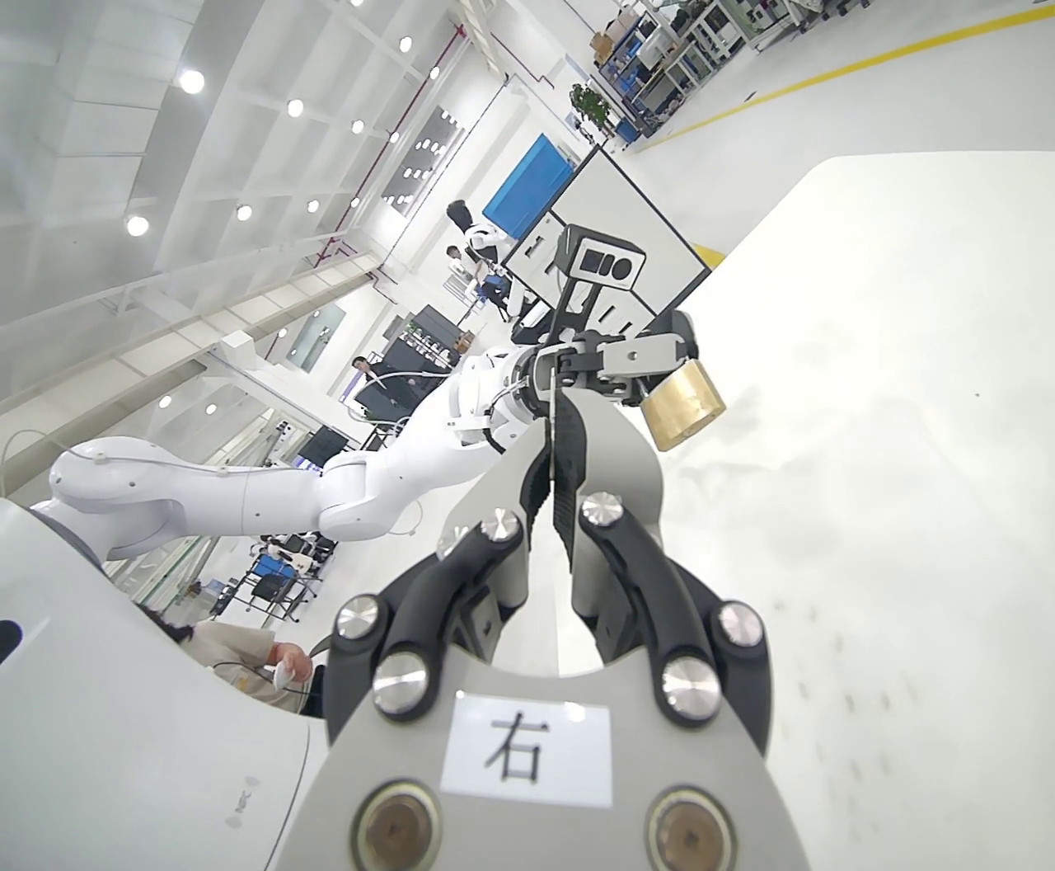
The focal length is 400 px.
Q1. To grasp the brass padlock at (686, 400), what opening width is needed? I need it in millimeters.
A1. ~42 mm

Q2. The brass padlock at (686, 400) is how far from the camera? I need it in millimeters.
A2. ~216 mm

